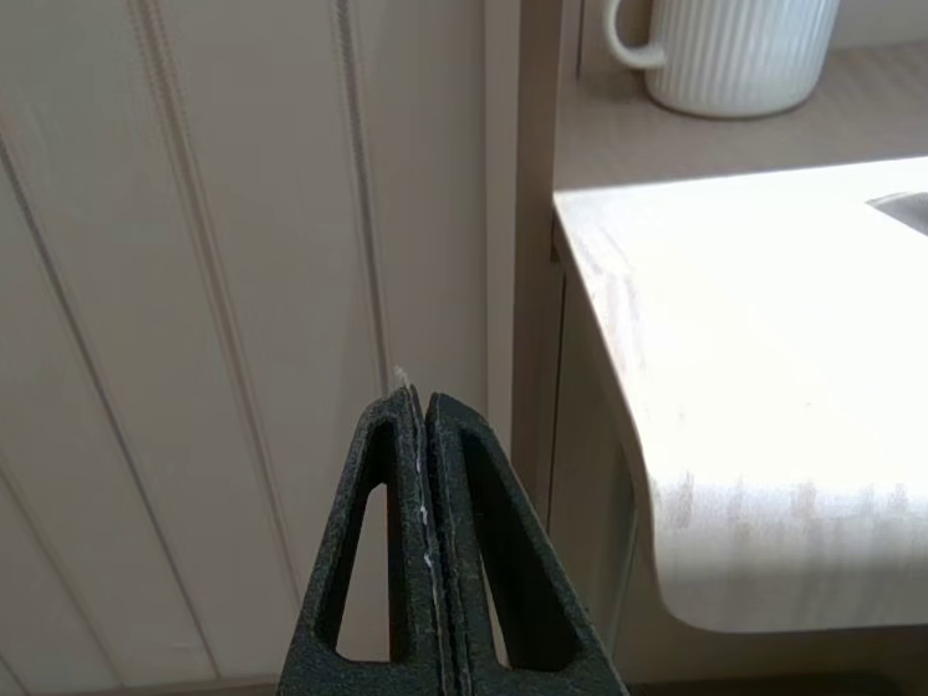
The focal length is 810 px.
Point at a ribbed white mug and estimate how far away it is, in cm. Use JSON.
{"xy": [728, 57], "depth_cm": 40.9}
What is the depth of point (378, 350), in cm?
65.2
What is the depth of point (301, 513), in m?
0.797
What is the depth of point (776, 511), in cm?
26.7
